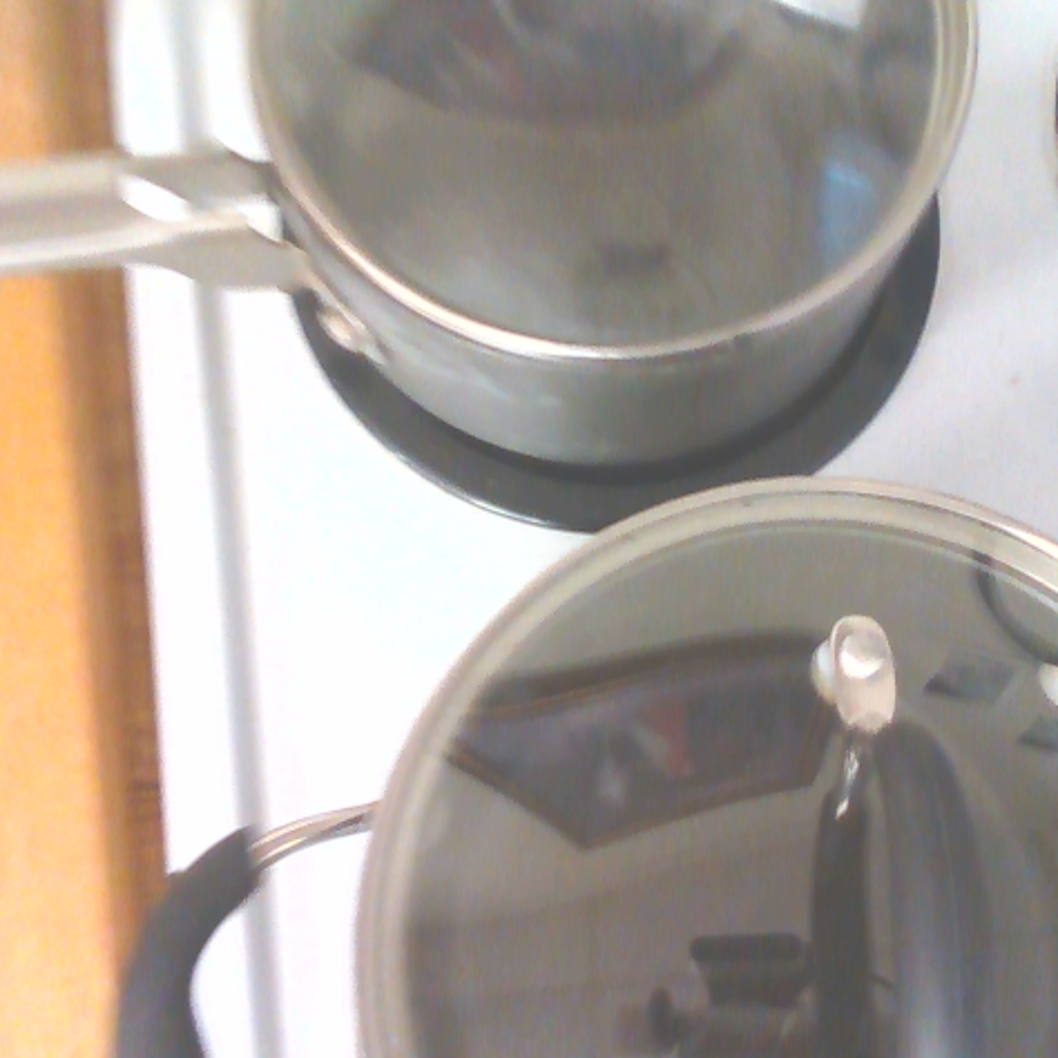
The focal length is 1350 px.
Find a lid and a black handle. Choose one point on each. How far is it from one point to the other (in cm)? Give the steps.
Lid: pixel (588, 166), depth ≈ 33.4 cm
Black handle: pixel (155, 1012), depth ≈ 23.8 cm
Difference in the image plane ≈ 18.9 cm
Depth difference = 33.4 - 23.8 = 9.6 cm
Total distance = sqrt(difference in the image plane^2 + depth difference^2) = sqrt(18.9^2 + 9.6^2) = 21.2 cm
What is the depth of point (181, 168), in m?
0.331
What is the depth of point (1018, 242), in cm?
41.2
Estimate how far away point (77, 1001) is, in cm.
34.5
